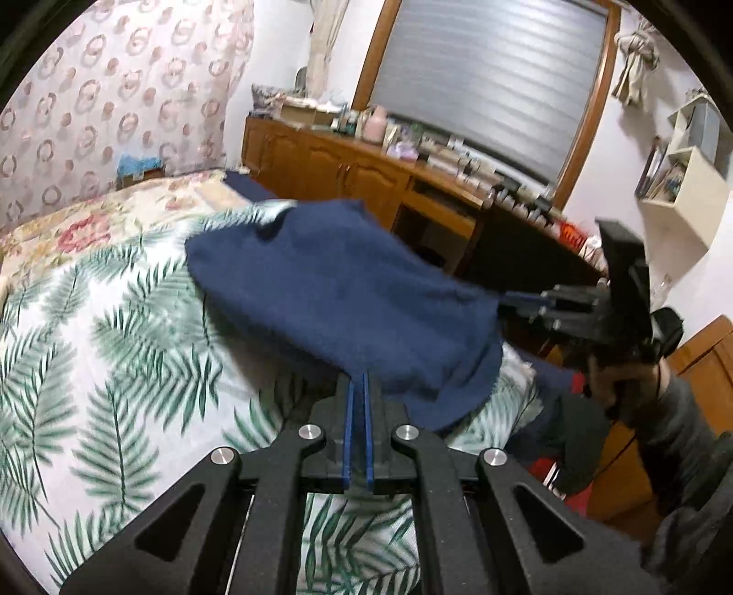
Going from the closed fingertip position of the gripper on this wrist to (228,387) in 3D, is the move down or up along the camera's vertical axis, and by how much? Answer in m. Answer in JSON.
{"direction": "down", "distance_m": 0.026}

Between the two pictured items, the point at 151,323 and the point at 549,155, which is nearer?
the point at 151,323

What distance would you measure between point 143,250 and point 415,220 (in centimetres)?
144.2

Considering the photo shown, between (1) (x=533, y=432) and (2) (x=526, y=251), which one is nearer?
(1) (x=533, y=432)

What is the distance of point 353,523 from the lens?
14.4 cm

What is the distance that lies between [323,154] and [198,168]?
0.99 m

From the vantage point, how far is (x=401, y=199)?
1.30 m

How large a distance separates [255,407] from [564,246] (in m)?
0.78

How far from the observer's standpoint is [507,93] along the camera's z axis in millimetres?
1056

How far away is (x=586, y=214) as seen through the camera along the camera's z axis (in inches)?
40.17

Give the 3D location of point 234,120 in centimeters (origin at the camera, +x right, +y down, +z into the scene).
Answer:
(-95.1, -142.3, 164.7)

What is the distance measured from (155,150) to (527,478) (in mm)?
2186

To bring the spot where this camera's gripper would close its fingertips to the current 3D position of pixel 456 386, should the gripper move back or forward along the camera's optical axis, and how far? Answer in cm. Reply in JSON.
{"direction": "forward", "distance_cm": 9.6}

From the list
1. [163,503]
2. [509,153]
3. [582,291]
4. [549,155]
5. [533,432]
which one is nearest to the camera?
[163,503]

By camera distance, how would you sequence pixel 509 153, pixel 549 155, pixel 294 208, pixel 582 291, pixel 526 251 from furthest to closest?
pixel 509 153
pixel 549 155
pixel 526 251
pixel 294 208
pixel 582 291

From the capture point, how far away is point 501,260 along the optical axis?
780 millimetres

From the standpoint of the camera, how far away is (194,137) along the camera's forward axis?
1465mm

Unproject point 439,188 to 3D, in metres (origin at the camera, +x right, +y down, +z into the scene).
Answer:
(0.368, -0.560, 1.205)

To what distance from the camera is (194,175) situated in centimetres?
114.7

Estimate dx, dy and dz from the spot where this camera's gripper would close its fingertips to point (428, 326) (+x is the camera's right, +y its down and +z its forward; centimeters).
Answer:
(6.4, -1.8, 13.2)

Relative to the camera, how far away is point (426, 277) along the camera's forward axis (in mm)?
295

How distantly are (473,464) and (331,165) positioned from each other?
1.63m

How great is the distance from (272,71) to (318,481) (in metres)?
2.50

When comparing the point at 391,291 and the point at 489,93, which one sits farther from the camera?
the point at 489,93

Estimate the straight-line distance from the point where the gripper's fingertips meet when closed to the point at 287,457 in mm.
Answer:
67

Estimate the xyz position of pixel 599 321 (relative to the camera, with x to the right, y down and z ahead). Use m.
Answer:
(0.233, 0.013, 0.203)

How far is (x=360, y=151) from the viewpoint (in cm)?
131.3
